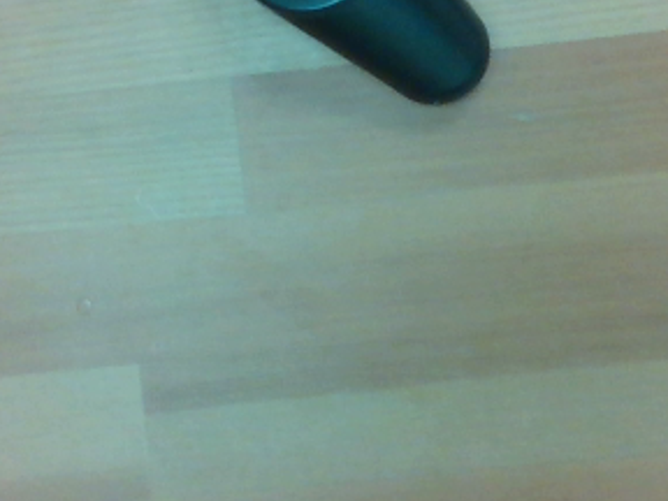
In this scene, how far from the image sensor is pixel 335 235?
43.1 centimetres

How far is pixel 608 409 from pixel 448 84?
0.111 metres

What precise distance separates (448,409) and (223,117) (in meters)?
0.113

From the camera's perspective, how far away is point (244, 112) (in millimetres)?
430

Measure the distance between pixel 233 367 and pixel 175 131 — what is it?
0.246ft

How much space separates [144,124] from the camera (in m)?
0.431

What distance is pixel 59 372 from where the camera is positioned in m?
0.437

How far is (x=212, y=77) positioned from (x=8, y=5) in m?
0.067

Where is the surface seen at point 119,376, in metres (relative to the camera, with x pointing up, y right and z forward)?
(-0.039, -0.066, 0.436)

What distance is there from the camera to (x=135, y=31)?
0.429 meters

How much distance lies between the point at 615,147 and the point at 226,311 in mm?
129

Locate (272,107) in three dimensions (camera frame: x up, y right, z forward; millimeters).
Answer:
(44, -19, 429)

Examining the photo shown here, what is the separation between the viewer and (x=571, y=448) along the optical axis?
432 mm

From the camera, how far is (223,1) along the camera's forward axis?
16.84 inches

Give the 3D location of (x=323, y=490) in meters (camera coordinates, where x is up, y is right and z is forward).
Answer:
(-0.073, -0.003, 0.436)

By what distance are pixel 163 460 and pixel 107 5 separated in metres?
0.141

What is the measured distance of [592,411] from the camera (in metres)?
0.431

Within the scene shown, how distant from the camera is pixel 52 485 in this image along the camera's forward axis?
43.8 cm
